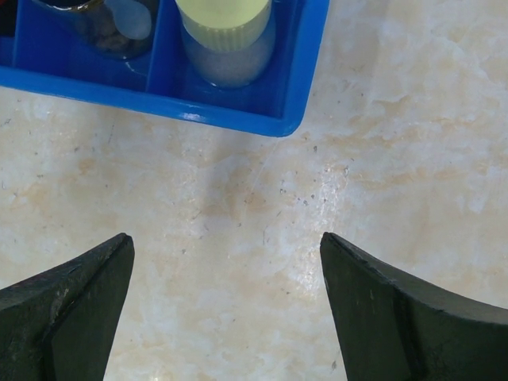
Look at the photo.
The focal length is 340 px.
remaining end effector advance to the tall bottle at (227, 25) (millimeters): 74
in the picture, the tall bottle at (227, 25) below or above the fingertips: above
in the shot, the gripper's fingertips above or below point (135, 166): below
